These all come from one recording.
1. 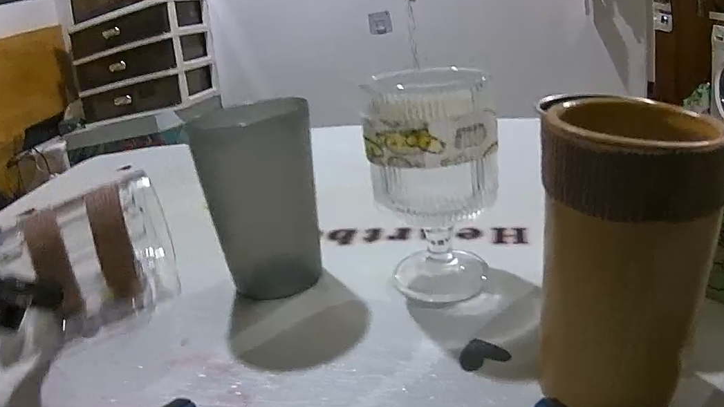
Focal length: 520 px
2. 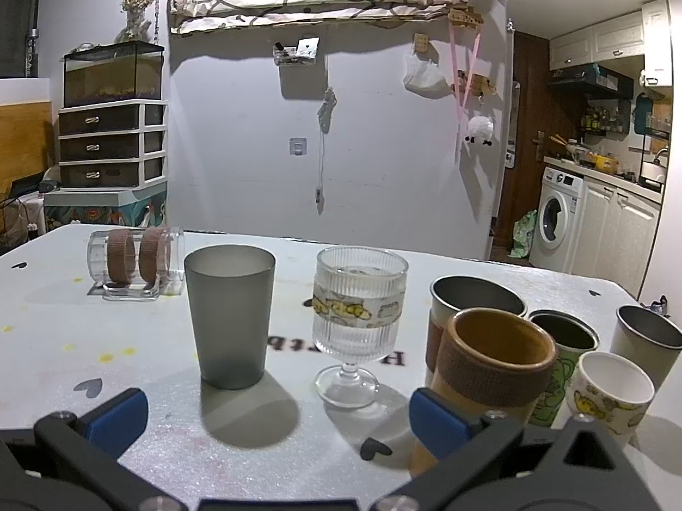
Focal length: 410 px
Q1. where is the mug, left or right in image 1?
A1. left

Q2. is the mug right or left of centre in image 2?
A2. right

